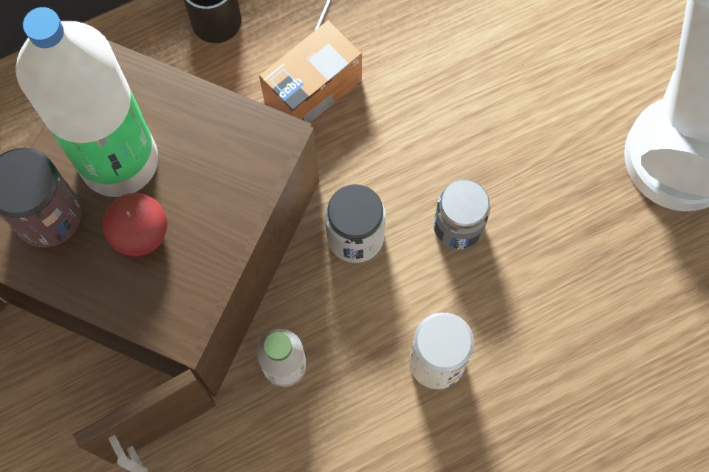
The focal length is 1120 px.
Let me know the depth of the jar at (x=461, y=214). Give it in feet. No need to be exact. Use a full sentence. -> The depth of the jar at (x=461, y=214) is 4 ft.
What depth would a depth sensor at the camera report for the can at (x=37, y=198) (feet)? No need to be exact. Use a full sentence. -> By my estimate, the can at (x=37, y=198) is 4 ft from the camera.
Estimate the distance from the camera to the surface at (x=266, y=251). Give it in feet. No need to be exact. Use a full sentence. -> The distance from the camera to the surface at (x=266, y=251) comes out to 4 ft.
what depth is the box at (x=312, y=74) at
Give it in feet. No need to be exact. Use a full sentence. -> In camera coordinates, the box at (x=312, y=74) has a depth of 4 ft.
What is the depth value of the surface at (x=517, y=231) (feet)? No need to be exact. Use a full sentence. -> The surface at (x=517, y=231) appears at a camera distance of 5 ft.
